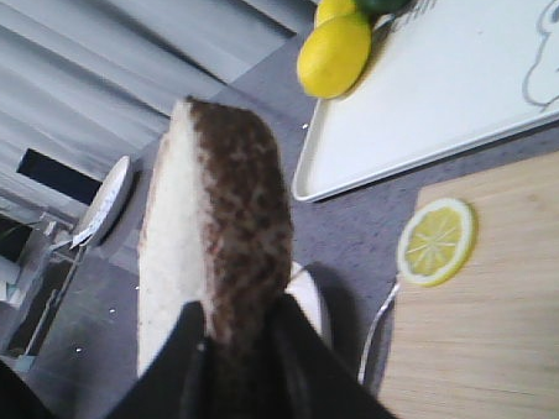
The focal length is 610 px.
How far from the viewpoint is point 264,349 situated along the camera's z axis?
0.321 feet

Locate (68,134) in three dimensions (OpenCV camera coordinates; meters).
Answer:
(-0.521, -0.186, 1.467)

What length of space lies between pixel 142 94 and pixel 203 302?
1.089 m

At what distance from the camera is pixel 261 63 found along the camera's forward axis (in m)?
0.909

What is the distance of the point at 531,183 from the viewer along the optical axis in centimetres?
34.6

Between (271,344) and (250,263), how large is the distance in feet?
0.044

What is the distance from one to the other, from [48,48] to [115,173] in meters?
0.295

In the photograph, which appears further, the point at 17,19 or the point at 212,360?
the point at 17,19

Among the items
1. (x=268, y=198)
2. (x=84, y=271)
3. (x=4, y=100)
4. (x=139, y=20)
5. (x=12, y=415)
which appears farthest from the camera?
(x=4, y=100)

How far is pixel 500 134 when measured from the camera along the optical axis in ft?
1.293

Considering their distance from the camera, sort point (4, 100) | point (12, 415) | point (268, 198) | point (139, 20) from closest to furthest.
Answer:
point (268, 198)
point (12, 415)
point (139, 20)
point (4, 100)

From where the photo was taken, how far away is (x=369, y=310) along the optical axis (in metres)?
0.421

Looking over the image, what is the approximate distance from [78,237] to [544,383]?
114.6 centimetres

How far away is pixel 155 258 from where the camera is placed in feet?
0.468

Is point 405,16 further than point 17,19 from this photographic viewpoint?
No

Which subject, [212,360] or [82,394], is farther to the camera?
[82,394]

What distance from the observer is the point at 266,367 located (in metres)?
0.088

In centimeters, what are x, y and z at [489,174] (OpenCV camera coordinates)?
(12.5, -2.1, 37.6)

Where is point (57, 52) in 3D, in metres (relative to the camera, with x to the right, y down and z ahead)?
(-0.411, -0.290, 1.091)

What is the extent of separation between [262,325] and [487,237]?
28.0cm

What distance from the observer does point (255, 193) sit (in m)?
0.106

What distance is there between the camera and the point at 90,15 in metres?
0.964
